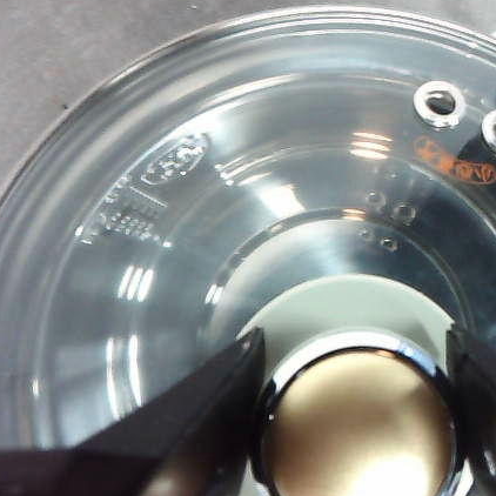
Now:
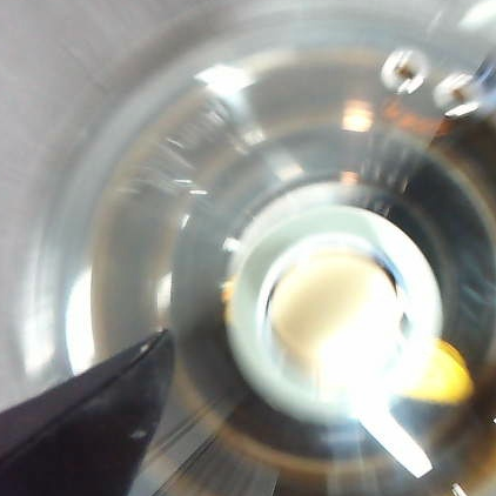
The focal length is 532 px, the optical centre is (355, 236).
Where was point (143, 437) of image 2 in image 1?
on the gripper
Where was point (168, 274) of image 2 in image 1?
[137, 330]
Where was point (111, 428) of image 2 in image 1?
on the gripper
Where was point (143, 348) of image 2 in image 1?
on the gripper
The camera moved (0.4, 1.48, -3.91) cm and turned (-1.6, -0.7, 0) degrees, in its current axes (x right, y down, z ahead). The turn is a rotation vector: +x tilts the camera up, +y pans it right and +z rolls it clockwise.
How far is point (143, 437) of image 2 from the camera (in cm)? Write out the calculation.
Match in image 1: it moves with the camera, so can't triangulate
Depth by eye ≈ 11.3 cm
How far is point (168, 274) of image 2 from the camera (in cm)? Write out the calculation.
Match in image 1: (137, 330)
Lens distortion: small
With the camera's turn undone = (137, 330) rotated by (1.6, 0.7, 0) degrees = (146, 314)
Shift in y = 314 − 274 = 40 px
Pixels from centre = 314 − 236 = 78 px
Depth = (focal length × move down − pixels from centre × move ahead) ÷ shift = (532 × 1.48 − 78 × (-3.91)) ÷ 40 = (787.36 − (-304.98)) ÷ 40 = 1092.34 ÷ 40 = 27.3 cm
